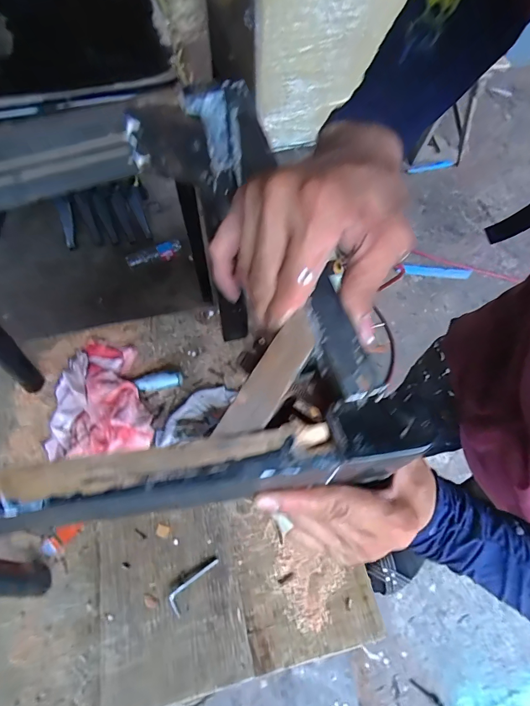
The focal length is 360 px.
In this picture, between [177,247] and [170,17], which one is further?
[177,247]

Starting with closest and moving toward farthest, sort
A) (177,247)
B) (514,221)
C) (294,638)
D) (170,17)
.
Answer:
(514,221)
(294,638)
(170,17)
(177,247)

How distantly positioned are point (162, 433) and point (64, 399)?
19.2cm

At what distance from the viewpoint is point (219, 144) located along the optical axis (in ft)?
1.322

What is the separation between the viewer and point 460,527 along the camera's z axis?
26.6cm

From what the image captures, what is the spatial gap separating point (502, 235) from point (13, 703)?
822 millimetres

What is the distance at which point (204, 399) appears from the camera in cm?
63.5

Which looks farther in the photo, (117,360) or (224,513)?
(117,360)

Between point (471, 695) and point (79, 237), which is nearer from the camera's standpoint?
point (471, 695)

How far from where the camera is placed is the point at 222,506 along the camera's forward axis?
556 mm

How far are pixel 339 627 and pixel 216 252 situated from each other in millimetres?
508

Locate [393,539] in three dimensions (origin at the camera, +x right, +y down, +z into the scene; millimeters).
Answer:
(77, 113, 220)

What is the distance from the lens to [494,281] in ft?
4.899

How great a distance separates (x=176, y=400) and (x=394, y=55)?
560 millimetres

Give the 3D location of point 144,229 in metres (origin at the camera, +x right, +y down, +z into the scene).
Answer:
(-0.546, -0.554, 1.615)

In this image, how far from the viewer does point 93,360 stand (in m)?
0.683

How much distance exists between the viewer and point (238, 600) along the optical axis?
0.495m

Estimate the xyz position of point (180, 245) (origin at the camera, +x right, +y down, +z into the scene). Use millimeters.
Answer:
(-348, -442, 1473)

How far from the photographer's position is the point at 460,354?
52.7 cm

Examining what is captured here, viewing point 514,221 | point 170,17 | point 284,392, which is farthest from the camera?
point 170,17

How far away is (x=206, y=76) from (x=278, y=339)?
809 millimetres

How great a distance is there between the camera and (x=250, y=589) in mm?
502

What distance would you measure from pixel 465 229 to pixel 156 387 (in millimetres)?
1605
